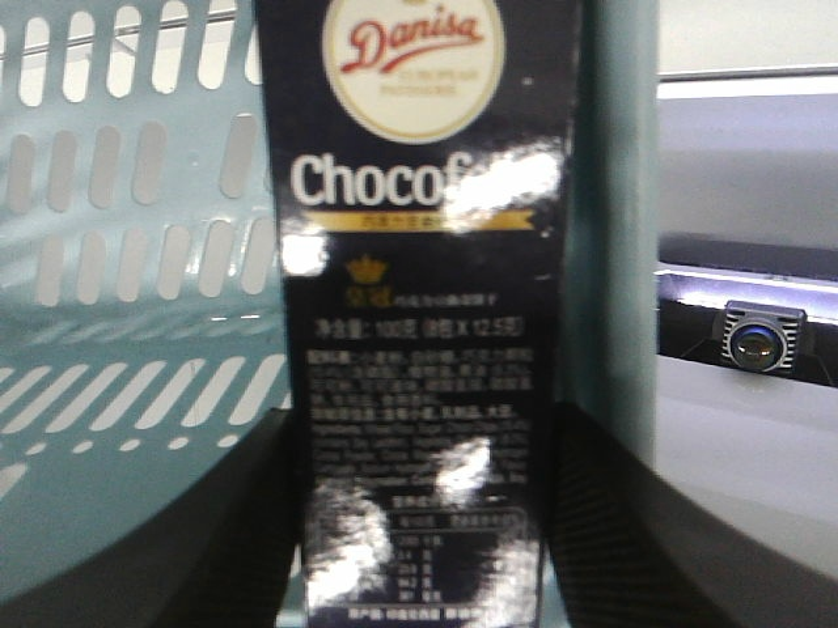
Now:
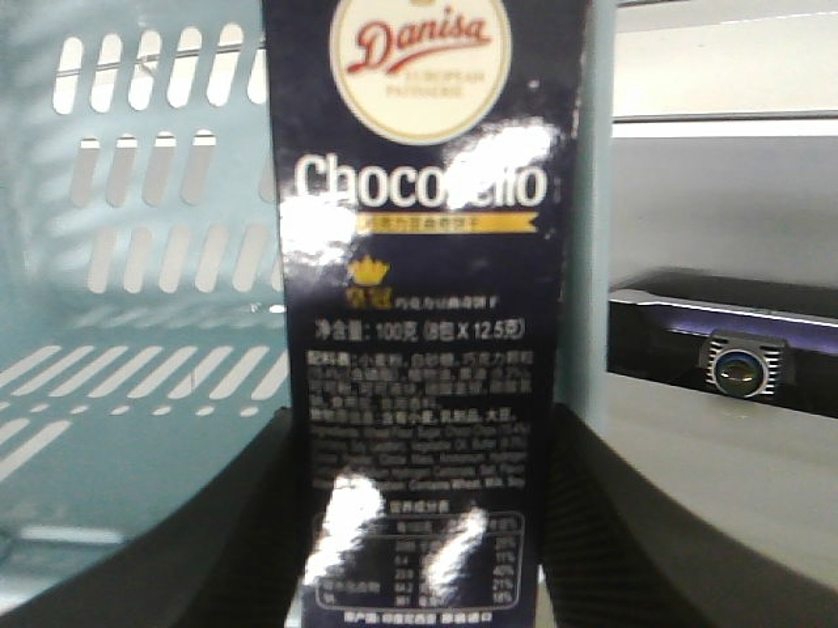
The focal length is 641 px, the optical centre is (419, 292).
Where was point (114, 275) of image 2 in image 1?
[66, 286]
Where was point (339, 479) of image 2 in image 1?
moved
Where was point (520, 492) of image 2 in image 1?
moved
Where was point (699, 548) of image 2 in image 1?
on the gripper
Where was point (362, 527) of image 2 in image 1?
moved
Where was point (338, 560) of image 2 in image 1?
moved
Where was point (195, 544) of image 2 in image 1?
on the gripper
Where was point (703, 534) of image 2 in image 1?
on the gripper
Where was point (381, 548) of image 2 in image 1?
moved
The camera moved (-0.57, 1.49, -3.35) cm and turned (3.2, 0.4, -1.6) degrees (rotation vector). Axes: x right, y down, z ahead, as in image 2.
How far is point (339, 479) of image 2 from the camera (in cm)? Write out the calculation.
Same point in image 1: it moved, so can't triangulate
Depth by eye: about 10.2 cm
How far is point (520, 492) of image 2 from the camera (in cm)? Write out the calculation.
Same point in image 1: it moved, so can't triangulate
Depth by eye: about 10.3 cm
